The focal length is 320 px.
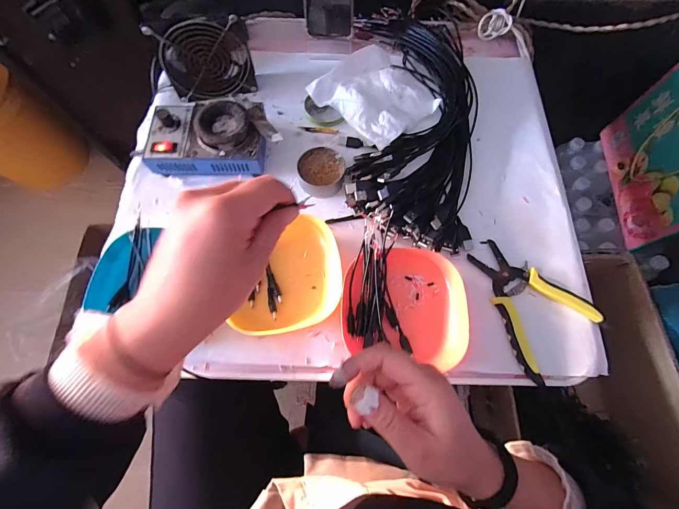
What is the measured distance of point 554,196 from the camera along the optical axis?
0.433 meters

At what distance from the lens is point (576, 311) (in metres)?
0.376

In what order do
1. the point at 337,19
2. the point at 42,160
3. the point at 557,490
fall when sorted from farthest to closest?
the point at 42,160 > the point at 337,19 > the point at 557,490

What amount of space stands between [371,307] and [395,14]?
19.71 inches

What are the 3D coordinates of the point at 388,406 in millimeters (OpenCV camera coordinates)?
(34, 106, 223)

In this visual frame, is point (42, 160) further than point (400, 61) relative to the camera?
Yes

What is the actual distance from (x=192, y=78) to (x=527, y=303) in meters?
0.540

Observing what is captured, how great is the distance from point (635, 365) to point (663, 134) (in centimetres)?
45.7

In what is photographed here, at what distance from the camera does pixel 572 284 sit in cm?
39.1

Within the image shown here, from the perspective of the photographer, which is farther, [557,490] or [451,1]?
[451,1]

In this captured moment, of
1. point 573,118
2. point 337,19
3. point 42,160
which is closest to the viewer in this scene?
point 337,19

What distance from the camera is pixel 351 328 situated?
362 mm

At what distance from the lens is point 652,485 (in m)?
0.549

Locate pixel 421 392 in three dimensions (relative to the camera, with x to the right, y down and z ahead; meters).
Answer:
(0.058, 0.097, 0.224)

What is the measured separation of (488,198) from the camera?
1.428ft

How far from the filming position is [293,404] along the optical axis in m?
0.488

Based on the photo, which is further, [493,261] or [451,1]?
[451,1]

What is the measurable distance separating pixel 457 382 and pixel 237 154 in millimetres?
385

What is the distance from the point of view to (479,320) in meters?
0.381

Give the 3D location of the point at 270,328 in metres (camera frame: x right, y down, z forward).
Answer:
(-0.079, 0.085, 0.366)

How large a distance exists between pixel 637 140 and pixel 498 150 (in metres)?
0.483

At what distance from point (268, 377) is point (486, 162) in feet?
1.328

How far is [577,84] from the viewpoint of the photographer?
0.737 meters
